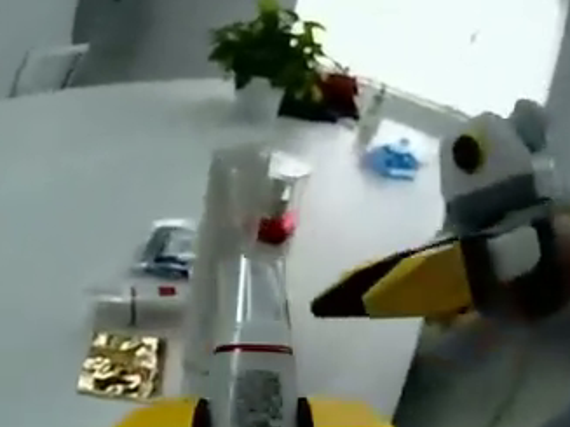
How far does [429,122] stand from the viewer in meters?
2.059

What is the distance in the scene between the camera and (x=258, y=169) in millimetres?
195

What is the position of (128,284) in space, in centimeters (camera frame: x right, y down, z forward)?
(-14.9, 6.8, 32.6)

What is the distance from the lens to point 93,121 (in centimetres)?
75.7

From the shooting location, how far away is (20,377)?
20.0 cm

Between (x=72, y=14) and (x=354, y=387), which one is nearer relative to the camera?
(x=354, y=387)

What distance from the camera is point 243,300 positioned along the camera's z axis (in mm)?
131

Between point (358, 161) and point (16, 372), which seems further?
point (358, 161)

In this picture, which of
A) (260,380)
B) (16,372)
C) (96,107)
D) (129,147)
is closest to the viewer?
(260,380)

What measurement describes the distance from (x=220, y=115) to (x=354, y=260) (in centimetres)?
69.9

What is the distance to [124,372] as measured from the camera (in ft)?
0.788

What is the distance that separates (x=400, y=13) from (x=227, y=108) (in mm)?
1567

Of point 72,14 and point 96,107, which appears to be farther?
point 72,14

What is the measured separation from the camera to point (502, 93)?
193.0cm

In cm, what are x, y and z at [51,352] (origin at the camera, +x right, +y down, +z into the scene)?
(-18.0, 10.7, 23.0)

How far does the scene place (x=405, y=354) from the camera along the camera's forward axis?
336 mm

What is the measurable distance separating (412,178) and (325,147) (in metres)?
0.242

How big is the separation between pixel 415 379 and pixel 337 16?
2305 millimetres

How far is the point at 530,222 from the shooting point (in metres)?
0.158

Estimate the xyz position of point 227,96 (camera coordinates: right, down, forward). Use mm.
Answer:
(-203, -432, 1306)

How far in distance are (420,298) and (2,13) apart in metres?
2.746

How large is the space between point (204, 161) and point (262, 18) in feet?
1.976

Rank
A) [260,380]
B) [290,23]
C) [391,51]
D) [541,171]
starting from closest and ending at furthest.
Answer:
1. [260,380]
2. [541,171]
3. [290,23]
4. [391,51]
